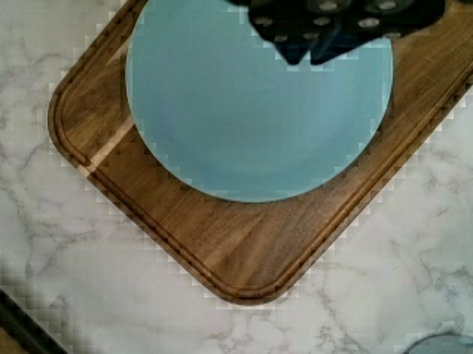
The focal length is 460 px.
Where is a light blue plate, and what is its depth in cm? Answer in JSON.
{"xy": [256, 125], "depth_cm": 45.4}
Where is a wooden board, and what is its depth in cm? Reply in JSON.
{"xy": [247, 246], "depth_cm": 46.0}
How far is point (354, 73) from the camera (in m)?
0.44
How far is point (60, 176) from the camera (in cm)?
49.8
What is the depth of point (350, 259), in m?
0.46
